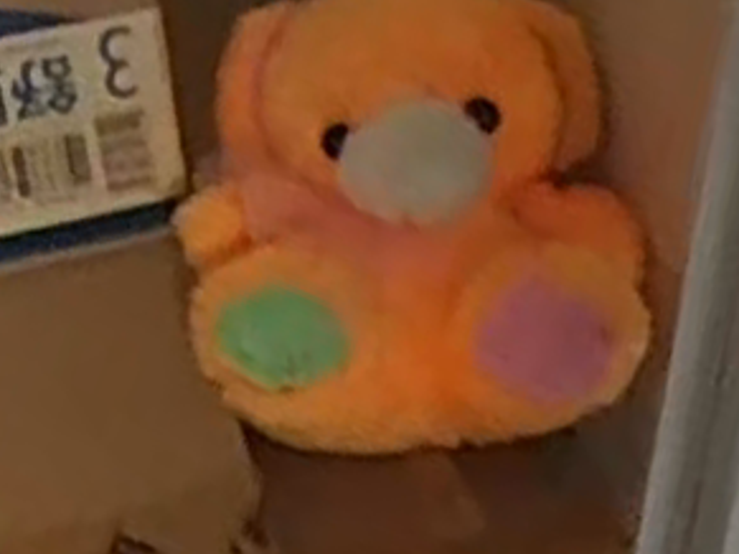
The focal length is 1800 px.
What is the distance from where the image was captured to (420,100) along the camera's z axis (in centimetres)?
62.7

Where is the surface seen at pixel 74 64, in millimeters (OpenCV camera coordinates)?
(-102, -74, 624)

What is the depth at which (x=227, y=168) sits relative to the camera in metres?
0.651

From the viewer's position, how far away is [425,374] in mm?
606

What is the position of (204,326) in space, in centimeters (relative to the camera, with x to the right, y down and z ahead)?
(-5.4, 1.6, 59.1)

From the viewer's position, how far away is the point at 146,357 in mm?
656

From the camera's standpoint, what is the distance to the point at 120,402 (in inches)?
25.94

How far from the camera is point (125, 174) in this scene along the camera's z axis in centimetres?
64.4

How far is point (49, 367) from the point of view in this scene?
653 mm

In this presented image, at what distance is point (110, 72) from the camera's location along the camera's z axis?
629 millimetres

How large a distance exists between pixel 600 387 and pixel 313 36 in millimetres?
160

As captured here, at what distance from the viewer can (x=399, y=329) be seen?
60.1cm

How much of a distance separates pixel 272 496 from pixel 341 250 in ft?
0.278

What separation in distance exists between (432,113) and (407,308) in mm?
68

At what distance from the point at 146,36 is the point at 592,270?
17.6 cm

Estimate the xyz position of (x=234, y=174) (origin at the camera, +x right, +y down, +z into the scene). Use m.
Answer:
(-0.048, -0.037, 0.648)

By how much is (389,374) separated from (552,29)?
0.460ft

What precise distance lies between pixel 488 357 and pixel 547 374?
2.1 centimetres
